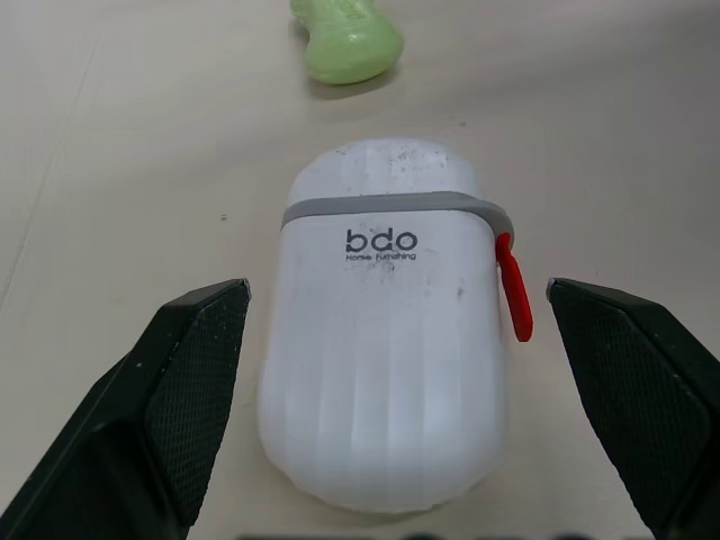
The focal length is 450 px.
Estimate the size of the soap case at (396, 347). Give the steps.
Actual span ≈ 11.7 cm
Edges: (373, 512), (425, 142)
Span in pixels = √((425 - 373)² + (512 - 142)²) = 374 px
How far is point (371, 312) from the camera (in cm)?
12.2
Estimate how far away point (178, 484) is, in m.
0.065
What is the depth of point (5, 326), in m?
0.197
